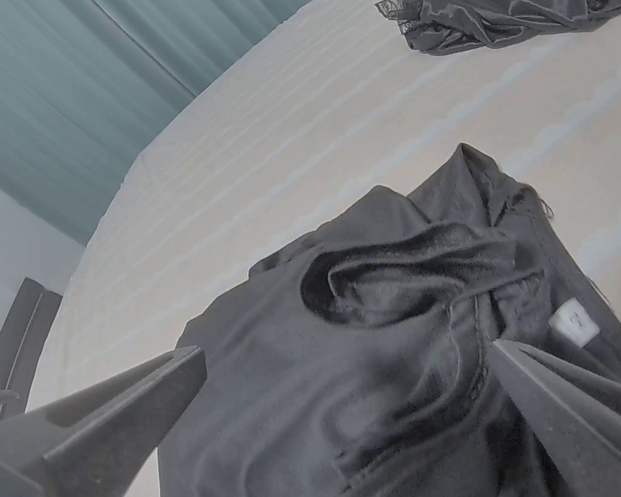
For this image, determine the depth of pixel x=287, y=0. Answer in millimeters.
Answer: 1183 mm
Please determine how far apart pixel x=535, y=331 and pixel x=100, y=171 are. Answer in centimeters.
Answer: 227.8 cm
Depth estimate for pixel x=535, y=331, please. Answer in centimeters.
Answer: 11.3 cm
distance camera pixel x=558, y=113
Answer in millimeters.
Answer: 159 mm
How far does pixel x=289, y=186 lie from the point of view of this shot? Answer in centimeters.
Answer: 32.9 cm
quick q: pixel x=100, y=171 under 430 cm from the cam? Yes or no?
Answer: yes
